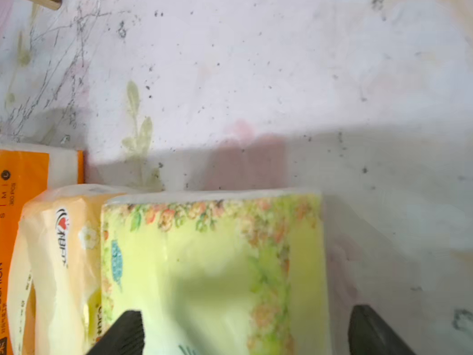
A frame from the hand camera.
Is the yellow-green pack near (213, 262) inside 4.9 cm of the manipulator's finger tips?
Yes.
